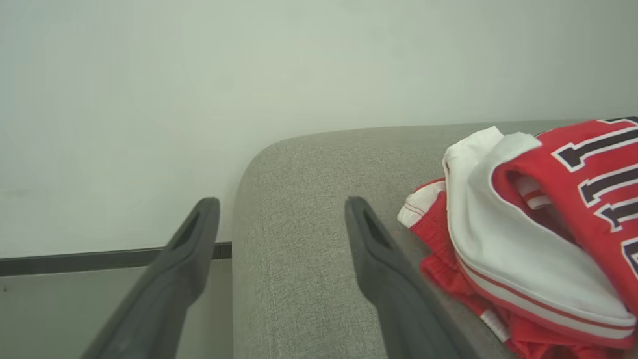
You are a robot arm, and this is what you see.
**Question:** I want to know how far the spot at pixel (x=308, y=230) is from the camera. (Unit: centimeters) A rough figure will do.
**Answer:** 28 centimeters

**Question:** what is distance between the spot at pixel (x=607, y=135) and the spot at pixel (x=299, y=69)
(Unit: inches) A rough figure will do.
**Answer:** 14 inches

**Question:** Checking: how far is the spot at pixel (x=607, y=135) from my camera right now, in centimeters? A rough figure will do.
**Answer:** 17 centimeters

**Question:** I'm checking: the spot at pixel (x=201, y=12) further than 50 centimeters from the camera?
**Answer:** no

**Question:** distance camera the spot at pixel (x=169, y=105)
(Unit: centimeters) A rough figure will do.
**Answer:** 46 centimeters

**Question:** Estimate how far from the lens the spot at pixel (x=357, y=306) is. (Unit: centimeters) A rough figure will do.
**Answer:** 22 centimeters

